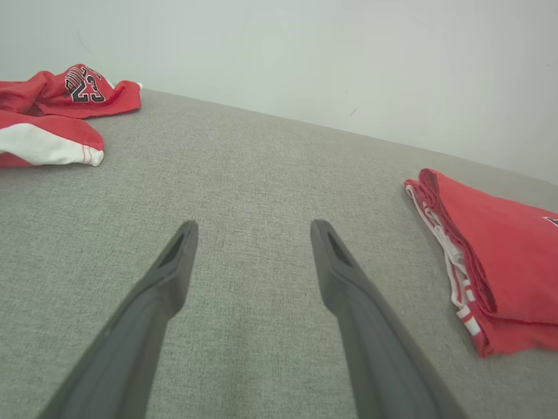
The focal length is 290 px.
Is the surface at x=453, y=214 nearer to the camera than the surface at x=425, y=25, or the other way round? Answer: The surface at x=453, y=214.
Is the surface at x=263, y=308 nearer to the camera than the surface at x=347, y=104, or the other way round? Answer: The surface at x=263, y=308.
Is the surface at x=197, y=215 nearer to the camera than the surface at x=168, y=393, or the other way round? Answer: The surface at x=168, y=393.
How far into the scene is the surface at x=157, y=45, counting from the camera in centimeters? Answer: 54.1cm.
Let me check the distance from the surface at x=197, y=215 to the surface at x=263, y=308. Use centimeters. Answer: 9.0cm.
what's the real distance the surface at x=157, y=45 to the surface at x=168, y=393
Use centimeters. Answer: 61.4cm.
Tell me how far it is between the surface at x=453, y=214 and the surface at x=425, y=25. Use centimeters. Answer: 49.4cm.
